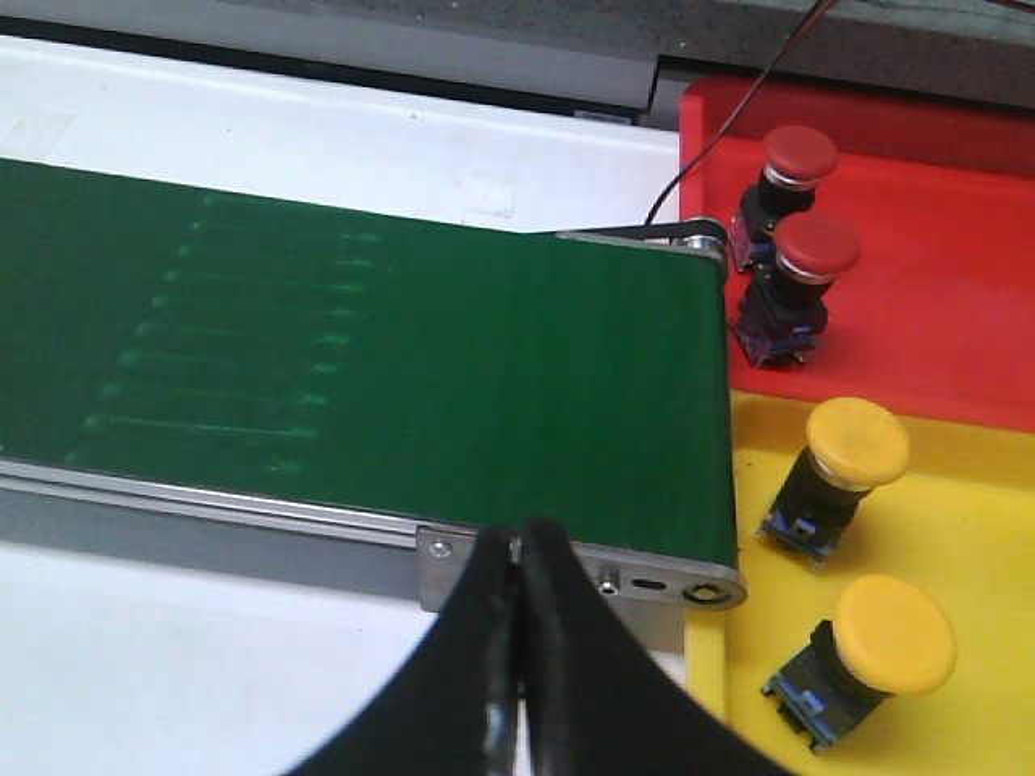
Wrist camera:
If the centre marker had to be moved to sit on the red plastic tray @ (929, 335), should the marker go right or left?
Right.
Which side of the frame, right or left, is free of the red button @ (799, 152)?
Left.
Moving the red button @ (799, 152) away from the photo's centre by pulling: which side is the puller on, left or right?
Right.
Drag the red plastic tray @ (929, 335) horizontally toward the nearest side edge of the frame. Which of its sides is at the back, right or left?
Left.
